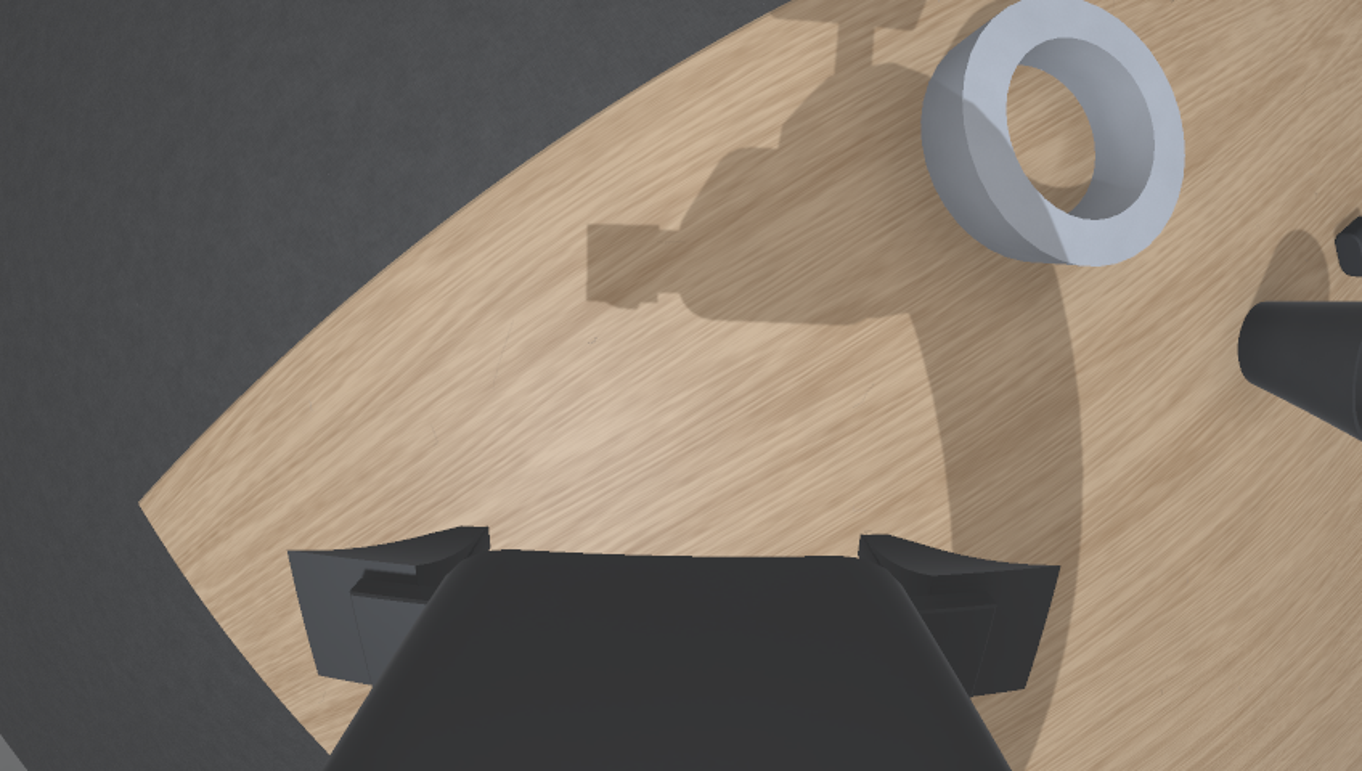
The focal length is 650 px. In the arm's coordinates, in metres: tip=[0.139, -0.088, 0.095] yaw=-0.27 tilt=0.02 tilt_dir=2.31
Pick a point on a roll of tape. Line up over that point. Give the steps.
Roll of tape: at (1112, 110)
Where the gripper would land: (683, 411)
Error right in the picture: about 0.193 m
Error up in the picture: about 0.149 m
Picture right, in the arm's axes = (cos(yaw), sin(yaw)) = (cos(-0.27), sin(-0.27)) = (0.964, -0.267)
Picture up, in the arm's axes = (-sin(yaw), cos(yaw)) = (0.267, 0.964)
Move = error right * picture right + error up * picture up = 0.193 * (0.964, -0.267) + 0.149 * (0.267, 0.964) = (0.226, 0.092) m
New position = tip + move = (0.139, -0.088) + (0.226, 0.092) = (0.365, 0.004) m
Distance to move = sqrt(0.226^2 + 0.092^2) = 0.244 m
Lined up before moving (within 0.02 m)? 0.244 >= 0.02, so no
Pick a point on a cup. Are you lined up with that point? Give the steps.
Cup: at (1308, 357)
Where the gripper would land: (683, 411)
Error right in the picture: about 0.307 m
Error up in the picture: about 0.046 m
Picture right, in the arm's axes = (cos(yaw), sin(yaw)) = (cos(-0.27), sin(-0.27)) = (0.964, -0.267)
Picture up, in the arm's axes = (-sin(yaw), cos(yaw)) = (0.267, 0.964)
Move = error right * picture right + error up * picture up = 0.307 * (0.964, -0.267) + 0.046 * (0.267, 0.964) = (0.308, -0.038) m
New position = tip + move = (0.139, -0.088) + (0.308, -0.038) = (0.447, -0.126) m
Distance to move = sqrt(0.308^2 + (-0.038)^2) = 0.310 m
Lined up (within 0.02 m)? 0.310 >= 0.02, so no
